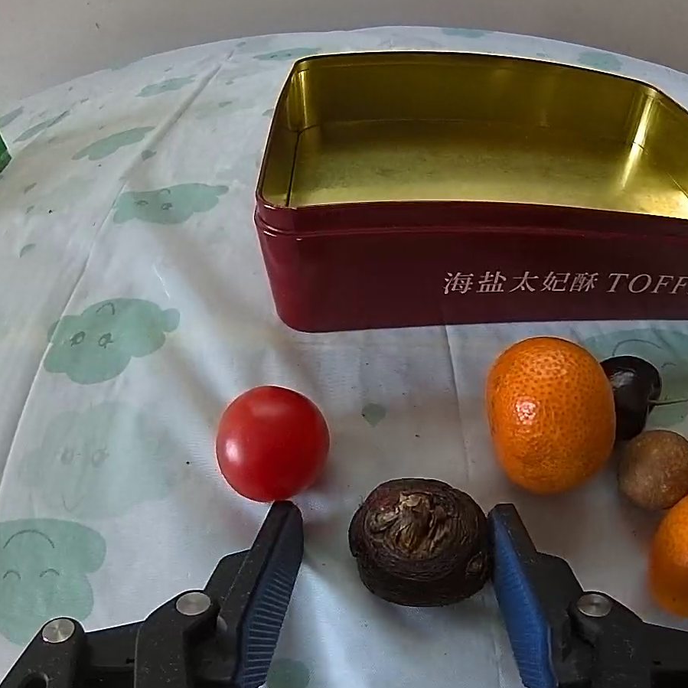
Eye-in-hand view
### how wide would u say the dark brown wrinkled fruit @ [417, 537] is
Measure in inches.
1.3 inches

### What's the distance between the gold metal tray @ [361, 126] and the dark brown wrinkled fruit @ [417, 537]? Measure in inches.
9.8 inches

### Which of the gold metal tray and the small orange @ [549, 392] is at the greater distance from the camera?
the gold metal tray

